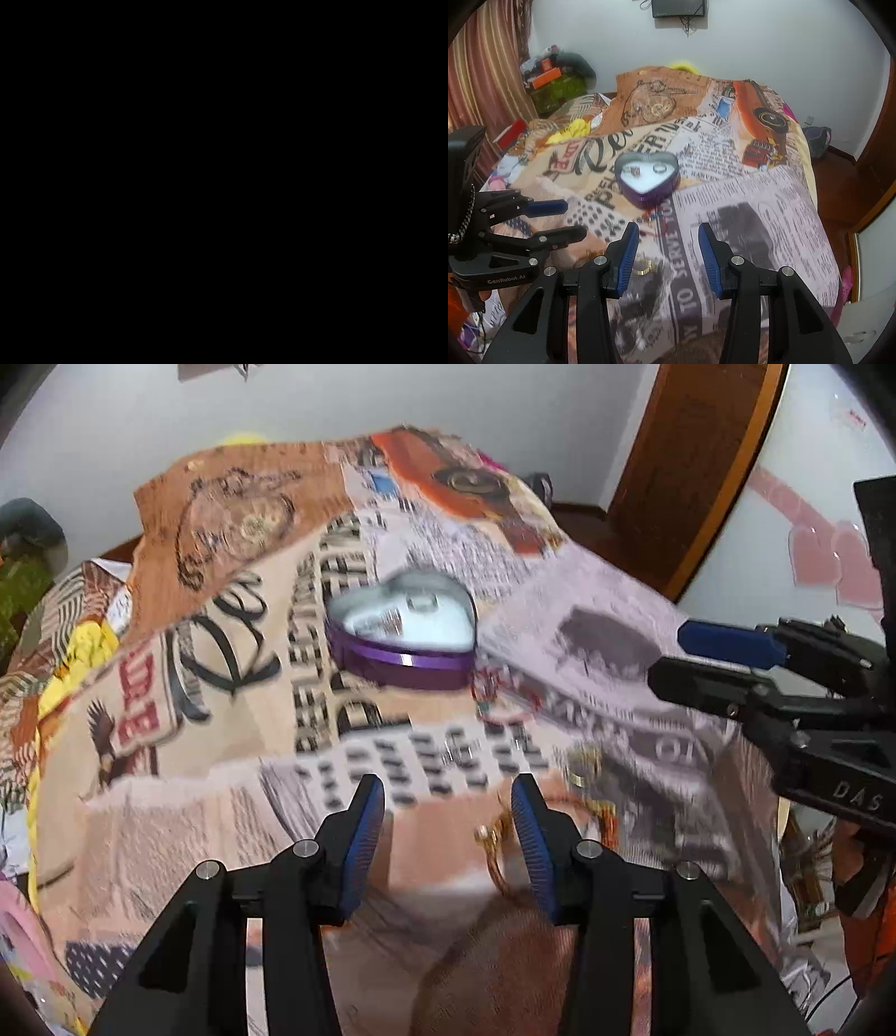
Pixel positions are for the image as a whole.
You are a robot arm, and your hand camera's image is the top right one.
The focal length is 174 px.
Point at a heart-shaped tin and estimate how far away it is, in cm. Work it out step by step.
Pixel: (647, 179)
Endpoints: (616, 181), (678, 180)
Apparent size = sqrt((678 - 616)^2 + (181 - 180)^2) = 62 px
Actual size: about 9.5 cm
Depth = focal length * actual size / apparent size = 174 * 9.5 / 62 = 26.7 cm
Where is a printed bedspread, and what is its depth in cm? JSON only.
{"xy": [742, 196], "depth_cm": 25.0}
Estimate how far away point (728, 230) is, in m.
0.209
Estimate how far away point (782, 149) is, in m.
0.442
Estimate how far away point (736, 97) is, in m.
0.627
